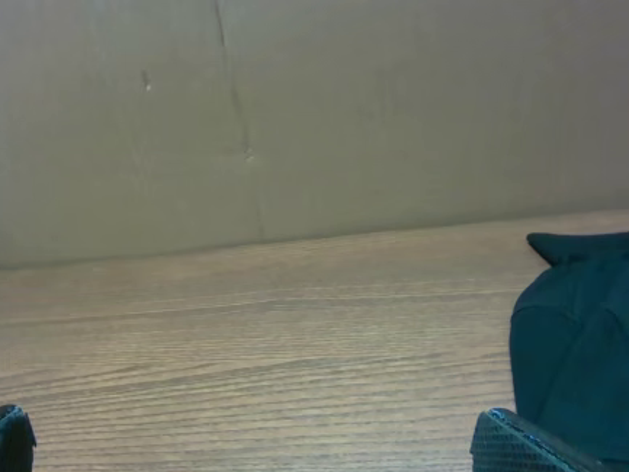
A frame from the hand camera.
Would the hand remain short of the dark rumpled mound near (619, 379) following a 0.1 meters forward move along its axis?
yes
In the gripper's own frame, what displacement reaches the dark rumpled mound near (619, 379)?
It's 0.243 meters to the right, 0.130 meters down and 0.178 meters forward.
